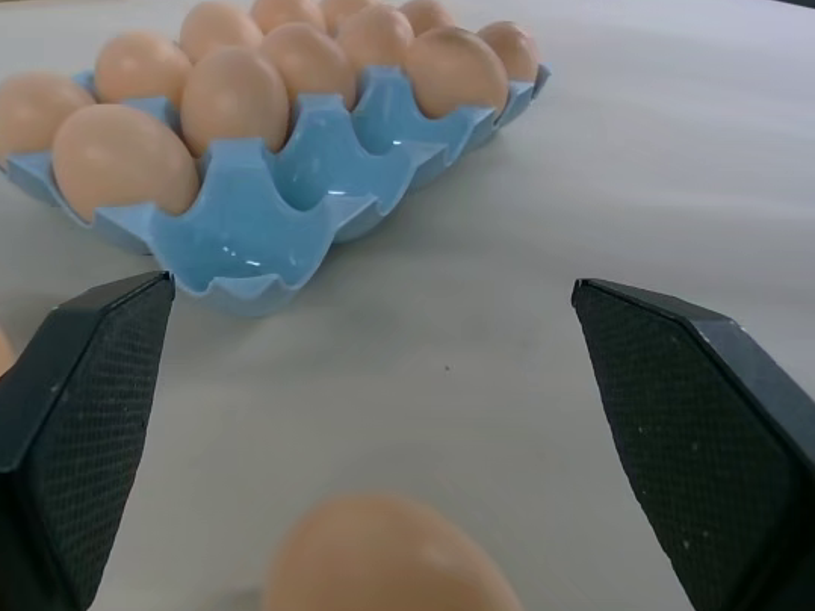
How wide is the tan egg located at column 117, row 158, for grasping purposes (metres)? No need to be exact.
=> 0.04 metres.
Find the distance between the tan egg located at column 117, row 158 and the camera. (in metres) No need to be exact.
=> 0.17 metres.
